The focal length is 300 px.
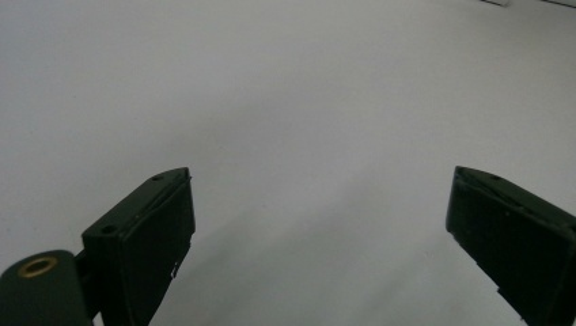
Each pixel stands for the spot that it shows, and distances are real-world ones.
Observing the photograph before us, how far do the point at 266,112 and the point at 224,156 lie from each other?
0.037 metres

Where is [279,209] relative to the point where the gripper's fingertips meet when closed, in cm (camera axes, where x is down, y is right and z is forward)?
(1.5, -1.4, 2.1)

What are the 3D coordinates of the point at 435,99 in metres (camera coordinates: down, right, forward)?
(-0.039, 0.092, 0.182)

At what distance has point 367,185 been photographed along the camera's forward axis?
14.4 cm

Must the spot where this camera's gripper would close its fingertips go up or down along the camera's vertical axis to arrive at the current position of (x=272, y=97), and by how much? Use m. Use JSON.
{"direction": "up", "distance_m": 0.045}

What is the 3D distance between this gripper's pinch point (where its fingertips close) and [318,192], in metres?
0.029

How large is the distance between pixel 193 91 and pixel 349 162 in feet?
0.320

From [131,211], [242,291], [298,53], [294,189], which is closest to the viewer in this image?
[131,211]

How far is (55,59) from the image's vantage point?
17.6 centimetres

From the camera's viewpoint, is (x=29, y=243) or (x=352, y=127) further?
(x=352, y=127)

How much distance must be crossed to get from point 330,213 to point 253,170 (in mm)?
43

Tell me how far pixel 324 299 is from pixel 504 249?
66 millimetres

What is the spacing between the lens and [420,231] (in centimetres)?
13.3

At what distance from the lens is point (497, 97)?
0.188 metres

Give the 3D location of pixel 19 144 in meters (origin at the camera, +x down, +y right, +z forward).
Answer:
(-0.009, -0.130, 0.142)

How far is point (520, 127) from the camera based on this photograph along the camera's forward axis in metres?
0.175

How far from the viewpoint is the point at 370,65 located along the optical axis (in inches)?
7.71

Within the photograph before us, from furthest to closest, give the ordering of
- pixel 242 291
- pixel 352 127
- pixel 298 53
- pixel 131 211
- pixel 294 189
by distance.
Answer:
pixel 298 53 > pixel 352 127 > pixel 294 189 > pixel 242 291 > pixel 131 211

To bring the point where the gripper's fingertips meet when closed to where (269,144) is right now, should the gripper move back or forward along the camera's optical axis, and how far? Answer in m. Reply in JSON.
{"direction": "forward", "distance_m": 0.041}

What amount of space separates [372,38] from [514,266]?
0.184 metres

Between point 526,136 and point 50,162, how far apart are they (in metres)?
0.255

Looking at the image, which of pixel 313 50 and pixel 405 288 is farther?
pixel 313 50

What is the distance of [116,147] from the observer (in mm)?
145

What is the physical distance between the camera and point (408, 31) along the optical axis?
22.2 centimetres

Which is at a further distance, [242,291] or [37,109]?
[37,109]

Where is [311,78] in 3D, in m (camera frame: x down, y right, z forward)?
(-0.053, 0.016, 0.185)

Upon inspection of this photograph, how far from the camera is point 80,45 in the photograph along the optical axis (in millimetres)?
185
